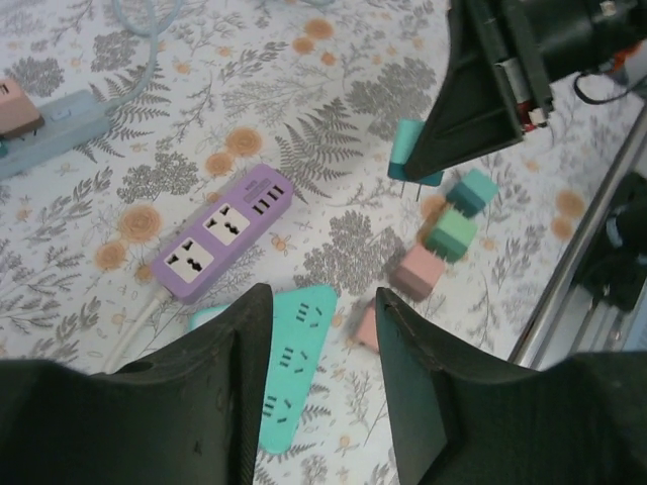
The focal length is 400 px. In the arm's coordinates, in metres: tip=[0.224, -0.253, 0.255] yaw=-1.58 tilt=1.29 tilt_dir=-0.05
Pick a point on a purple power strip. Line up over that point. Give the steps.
Purple power strip: pixel (189, 265)
Going straight down, the gripper lands at: (288, 364)
Offset right in the image ≈ -0.095 m
Offset up in the image ≈ 0.085 m
Image right, in the arm's axes = (cos(yaw), sin(yaw)) = (cos(-1.58), sin(-1.58)) = (-0.009, -1.000)
Image up, in the arm's axes = (-sin(yaw), cos(yaw)) = (1.000, -0.009)
Move = offset right × image right + offset up × image up = -0.095 × (-0.009, -1.000) + 0.085 × (1.000, -0.009) = (0.086, 0.094) m
Goal = tip + move = (0.224, -0.253) + (0.086, 0.094) = (0.310, -0.159) m
Length of the move = √(0.086² + 0.094²) = 0.127 m
Lined up to begin with (within 0.02 m)? 0.127 ≥ 0.02, so no
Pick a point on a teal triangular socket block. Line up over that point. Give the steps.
Teal triangular socket block: pixel (304, 310)
Going straight down, the gripper lands at: (288, 364)
Offset right in the image ≈ 0.013 m
Offset up in the image ≈ 0.047 m
Image right, in the arm's axes = (cos(yaw), sin(yaw)) = (cos(-1.58), sin(-1.58)) = (-0.009, -1.000)
Image up, in the arm's axes = (-sin(yaw), cos(yaw)) = (1.000, -0.009)
Move = offset right × image right + offset up × image up = 0.013 × (-0.009, -1.000) + 0.047 × (1.000, -0.009) = (0.047, -0.013) m
Goal = tip + move = (0.224, -0.253) + (0.047, -0.013) = (0.271, -0.266) m
Length of the move = √(0.047² + (-0.013)²) = 0.049 m
Lined up to begin with (within 0.02 m)? 0.049 ≥ 0.02, so no
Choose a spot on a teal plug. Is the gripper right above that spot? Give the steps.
Teal plug: pixel (450, 237)
Going straight down, the gripper lands at: (288, 364)
Offset right in the image ≈ 0.167 m
Offset up in the image ≈ 0.134 m
Image right, in the arm's axes = (cos(yaw), sin(yaw)) = (cos(-1.58), sin(-1.58)) = (-0.009, -1.000)
Image up, in the arm's axes = (-sin(yaw), cos(yaw)) = (1.000, -0.009)
Move = offset right × image right + offset up × image up = 0.167 × (-0.009, -1.000) + 0.134 × (1.000, -0.009) = (0.132, -0.168) m
Goal = tip + move = (0.224, -0.253) + (0.132, -0.168) = (0.356, -0.421) m
Length of the move = √(0.132² + (-0.168)²) = 0.214 m
Lined up (within 0.02 m)? 0.214 ≥ 0.02, so no
